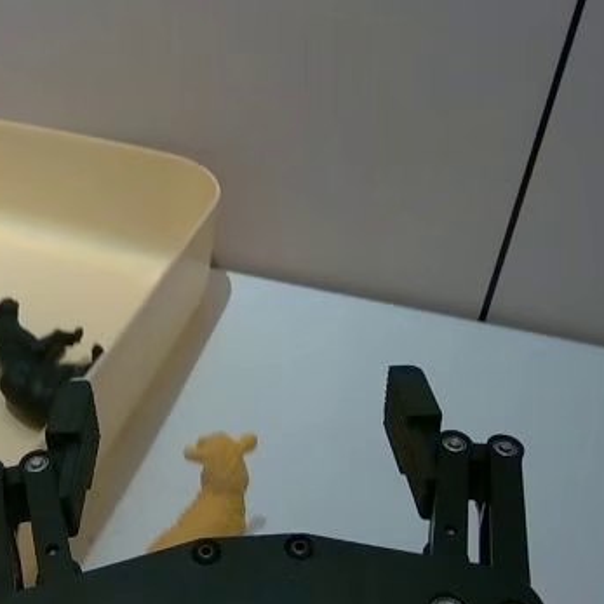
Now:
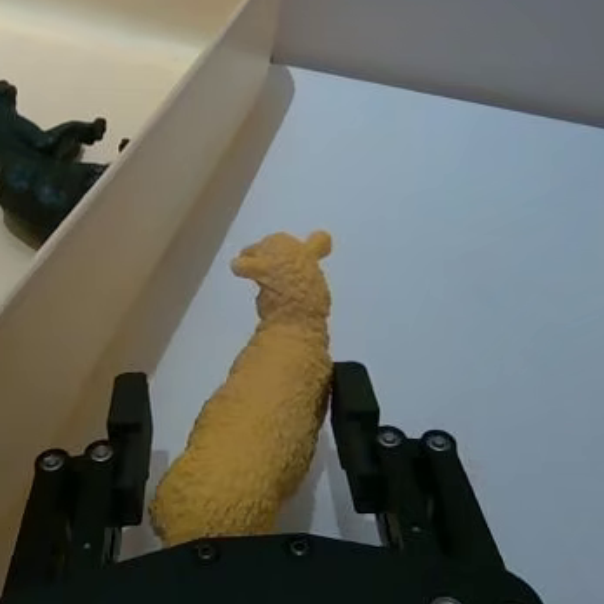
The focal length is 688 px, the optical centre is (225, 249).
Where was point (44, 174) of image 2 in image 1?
[37, 372]
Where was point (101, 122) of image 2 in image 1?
[80, 330]
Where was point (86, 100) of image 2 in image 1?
[72, 304]
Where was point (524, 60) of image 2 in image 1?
[403, 268]
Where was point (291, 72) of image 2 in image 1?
[228, 275]
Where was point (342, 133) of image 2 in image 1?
[264, 328]
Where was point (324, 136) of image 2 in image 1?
[251, 331]
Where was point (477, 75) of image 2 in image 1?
[371, 278]
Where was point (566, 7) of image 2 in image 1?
[426, 234]
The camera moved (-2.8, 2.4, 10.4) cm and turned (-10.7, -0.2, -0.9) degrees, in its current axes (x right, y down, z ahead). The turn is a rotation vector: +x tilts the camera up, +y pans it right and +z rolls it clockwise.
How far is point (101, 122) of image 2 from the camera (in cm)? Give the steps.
In image 1: (80, 330)
Lens distortion: small
Without the rotation = (80, 330) rotated by (10.7, 0.2, 0.9) degrees = (83, 199)
Shift in y = 199 - 122 = 77 px
Pixels from centre = 199 - 249 = -50 px
Depth = (focal length * move down - pixels from centre * move ahead) / shift = (688 * 2.4 - (-50) * 10.4) / 77 = (1651.2 - (-520)) / 77 = 2171.2 / 77 = 28.2 cm
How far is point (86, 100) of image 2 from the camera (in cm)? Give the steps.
In image 1: (72, 304)
Lens distortion: small
Without the rotation = (72, 304) rotated by (10.7, 0.2, 0.9) degrees = (74, 173)
Shift in y = 173 - 100 = 73 px
Pixels from centre = 173 - 249 = -76 px
Depth = (focal length * move down - pixels from centre * move ahead) / shift = (688 * 2.4 - (-76) * 10.4) / 73 = (1651.2 - (-790.4)) / 73 = 2441.6 / 73 = 33.4 cm
